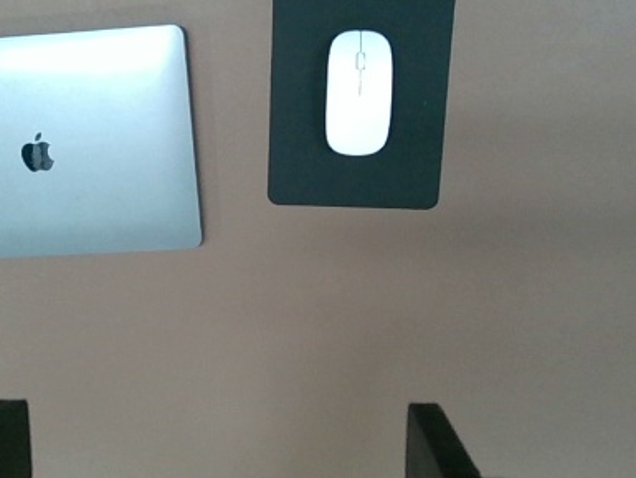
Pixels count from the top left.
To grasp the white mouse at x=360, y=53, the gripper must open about 59 mm.
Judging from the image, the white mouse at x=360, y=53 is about 112 mm long.
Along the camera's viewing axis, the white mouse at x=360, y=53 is 572 mm out.
